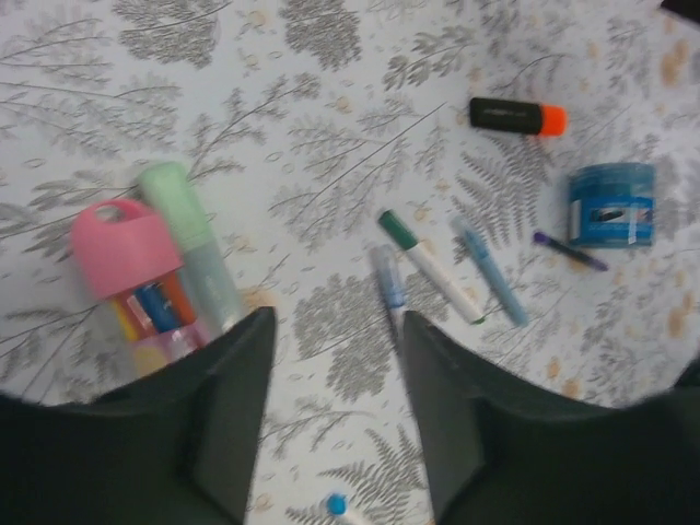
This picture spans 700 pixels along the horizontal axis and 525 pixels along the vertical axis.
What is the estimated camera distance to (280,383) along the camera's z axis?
0.267 m

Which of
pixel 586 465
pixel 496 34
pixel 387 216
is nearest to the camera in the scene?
pixel 586 465

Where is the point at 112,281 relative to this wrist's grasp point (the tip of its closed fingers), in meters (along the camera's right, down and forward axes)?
(-0.100, -0.011, 0.039)

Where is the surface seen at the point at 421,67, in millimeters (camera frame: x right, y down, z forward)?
(60, -149, 320)

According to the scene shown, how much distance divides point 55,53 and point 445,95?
25.5cm

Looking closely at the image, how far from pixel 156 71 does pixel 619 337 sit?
1.628ft

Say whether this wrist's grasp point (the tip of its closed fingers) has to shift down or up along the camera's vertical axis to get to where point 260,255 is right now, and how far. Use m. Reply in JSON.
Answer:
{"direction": "up", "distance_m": 0.025}

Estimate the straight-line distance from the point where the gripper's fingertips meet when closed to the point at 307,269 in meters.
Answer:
0.129

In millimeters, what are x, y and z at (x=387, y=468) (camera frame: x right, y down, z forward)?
(33, 146, 308)

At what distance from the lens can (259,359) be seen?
0.393ft

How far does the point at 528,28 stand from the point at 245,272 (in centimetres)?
33.6

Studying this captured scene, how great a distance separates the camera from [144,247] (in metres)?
0.193

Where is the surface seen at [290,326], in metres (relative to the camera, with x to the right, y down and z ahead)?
(-0.032, 0.038, 0.270)

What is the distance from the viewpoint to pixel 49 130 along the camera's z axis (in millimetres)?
207

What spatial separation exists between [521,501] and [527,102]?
37.2cm

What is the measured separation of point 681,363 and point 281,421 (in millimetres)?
535

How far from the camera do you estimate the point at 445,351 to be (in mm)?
103

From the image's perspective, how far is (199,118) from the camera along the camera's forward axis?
0.791 feet

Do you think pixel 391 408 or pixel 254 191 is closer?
pixel 254 191

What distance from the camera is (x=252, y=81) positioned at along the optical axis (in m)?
0.256

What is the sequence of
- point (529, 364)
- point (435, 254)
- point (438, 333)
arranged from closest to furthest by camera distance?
point (438, 333) < point (435, 254) < point (529, 364)

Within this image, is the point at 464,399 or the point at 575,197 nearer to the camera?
the point at 464,399

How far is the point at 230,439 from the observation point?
90 mm

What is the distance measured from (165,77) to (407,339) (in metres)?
0.197

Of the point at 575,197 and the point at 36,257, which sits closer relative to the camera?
the point at 36,257

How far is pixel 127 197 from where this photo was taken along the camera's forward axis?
224mm

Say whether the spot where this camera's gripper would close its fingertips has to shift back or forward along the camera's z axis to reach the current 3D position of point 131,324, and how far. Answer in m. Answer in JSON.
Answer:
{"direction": "forward", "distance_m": 0.046}
